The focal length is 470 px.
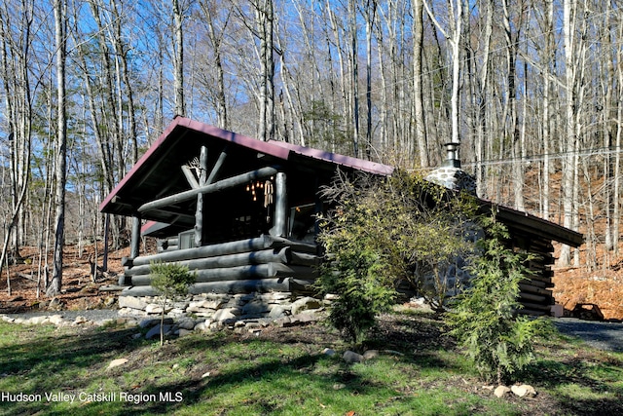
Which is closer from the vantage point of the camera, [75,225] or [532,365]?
[532,365]

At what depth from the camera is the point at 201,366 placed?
5.74m

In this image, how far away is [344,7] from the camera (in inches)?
947

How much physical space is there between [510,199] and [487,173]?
400cm

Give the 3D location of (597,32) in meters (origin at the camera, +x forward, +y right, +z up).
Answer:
(19.91, 12.12, 7.43)

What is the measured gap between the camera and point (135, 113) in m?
25.7

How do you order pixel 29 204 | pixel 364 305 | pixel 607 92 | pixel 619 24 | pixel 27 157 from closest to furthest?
pixel 364 305, pixel 27 157, pixel 619 24, pixel 607 92, pixel 29 204

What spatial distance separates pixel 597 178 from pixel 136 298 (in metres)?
24.0

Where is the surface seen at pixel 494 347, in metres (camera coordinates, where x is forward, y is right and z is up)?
(4.46, 1.75, -1.32)

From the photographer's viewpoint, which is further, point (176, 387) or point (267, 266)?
point (267, 266)

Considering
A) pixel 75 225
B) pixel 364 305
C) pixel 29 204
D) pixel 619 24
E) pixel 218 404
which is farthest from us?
pixel 75 225

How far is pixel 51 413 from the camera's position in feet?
16.8

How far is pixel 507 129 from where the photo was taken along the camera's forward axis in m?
28.3

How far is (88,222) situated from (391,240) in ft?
116

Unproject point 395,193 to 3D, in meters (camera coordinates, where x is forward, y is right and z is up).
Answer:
(7.51, 1.35, 0.23)

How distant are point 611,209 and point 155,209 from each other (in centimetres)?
1731

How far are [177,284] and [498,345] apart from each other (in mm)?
4669

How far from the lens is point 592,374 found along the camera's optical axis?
501cm

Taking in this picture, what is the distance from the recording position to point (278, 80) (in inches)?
1125

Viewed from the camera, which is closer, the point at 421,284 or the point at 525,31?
the point at 421,284

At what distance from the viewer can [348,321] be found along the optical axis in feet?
19.7

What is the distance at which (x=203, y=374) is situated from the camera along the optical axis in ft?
17.9

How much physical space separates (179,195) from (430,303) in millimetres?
6707
